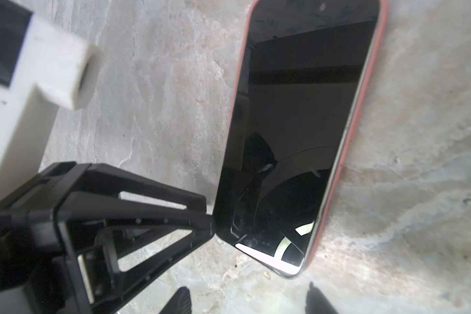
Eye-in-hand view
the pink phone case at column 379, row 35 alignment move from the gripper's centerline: right 6.5 cm / up 9.7 cm
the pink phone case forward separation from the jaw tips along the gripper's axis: 5.9 cm
